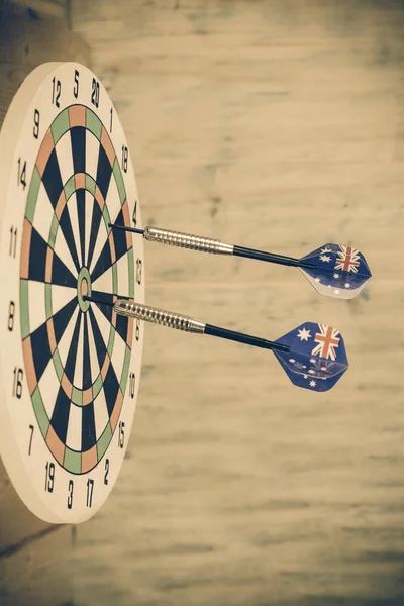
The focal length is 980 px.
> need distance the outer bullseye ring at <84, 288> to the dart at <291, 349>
11.9 centimetres
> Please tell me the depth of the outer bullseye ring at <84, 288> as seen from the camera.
53.7 centimetres
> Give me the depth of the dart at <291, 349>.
54.4 centimetres
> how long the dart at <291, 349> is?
15.0 centimetres
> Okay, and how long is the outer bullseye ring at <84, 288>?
2.4 centimetres
